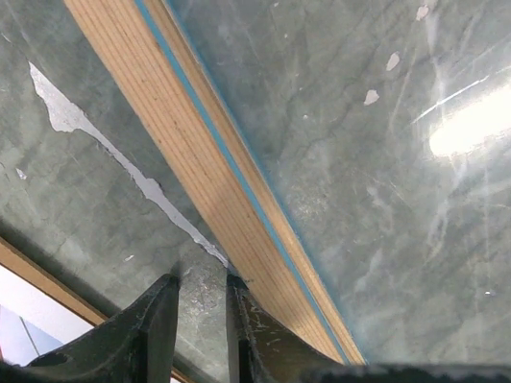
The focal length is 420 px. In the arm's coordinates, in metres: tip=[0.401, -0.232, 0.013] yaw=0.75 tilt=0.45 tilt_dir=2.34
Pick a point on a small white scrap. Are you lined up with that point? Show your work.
Small white scrap: at (373, 96)
Where the gripper would land: (201, 279)
Offset right in the image ≈ 0.051 m
Offset up in the image ≈ 0.065 m
Image right, in the arm's axes = (cos(yaw), sin(yaw)) = (cos(0.75), sin(0.75)) = (0.732, 0.682)
Image up, in the arm's axes = (-sin(yaw), cos(yaw)) = (-0.682, 0.732)
Move = offset right × image right + offset up × image up = 0.051 × (0.732, 0.682) + 0.065 × (-0.682, 0.732) = (-0.007, 0.082) m
New position = tip + move = (0.401, -0.232) + (-0.007, 0.082) = (0.394, -0.150) m
Length of the move = √((-0.007)² + 0.082²) = 0.082 m
Lined up (within 0.02 m)? 0.082 ≥ 0.02, so no
